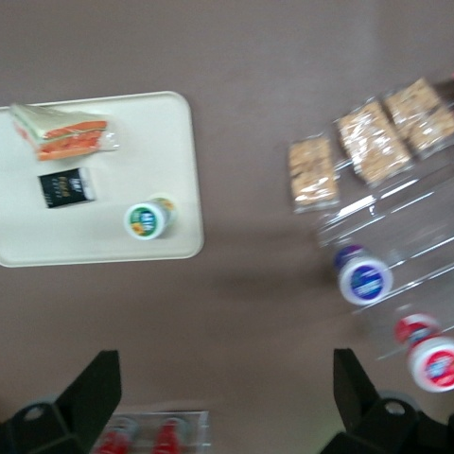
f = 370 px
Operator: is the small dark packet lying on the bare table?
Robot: no, the dark packet is lying on the tray with the sandwich.
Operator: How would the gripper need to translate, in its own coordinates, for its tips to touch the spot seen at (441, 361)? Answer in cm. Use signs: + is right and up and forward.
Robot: [20.3, -11.3, 20.7]
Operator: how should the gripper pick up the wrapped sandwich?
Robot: grip it gently across its sides so the soft bread and filling don't get squashed.
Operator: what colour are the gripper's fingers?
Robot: they're black.
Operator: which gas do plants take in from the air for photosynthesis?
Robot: carbon dioxide
